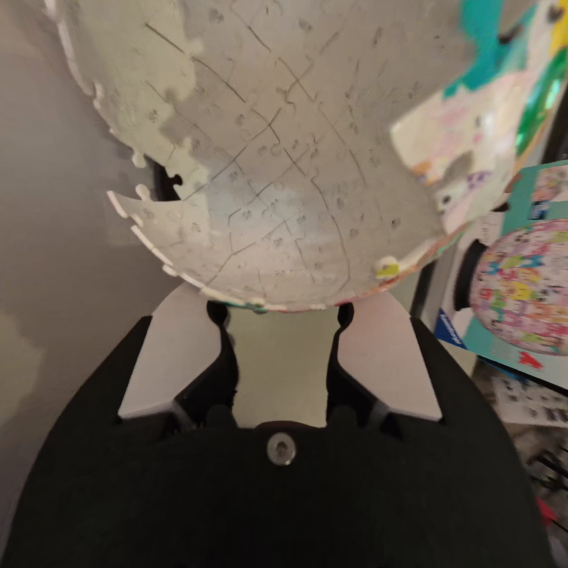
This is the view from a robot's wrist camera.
Query: Compared with the surface at (356, 131), is the puzzle box seen at (522, 276) closer to the camera?
Result: no
Query: What's the distance to the surface at (361, 22) from the camera position in inches?
Result: Approximately 2.4 inches.
Query: Which would the camera see as farther away: the surface at (366, 212) or the surface at (25, 437)?
Result: The surface at (25, 437) is farther.
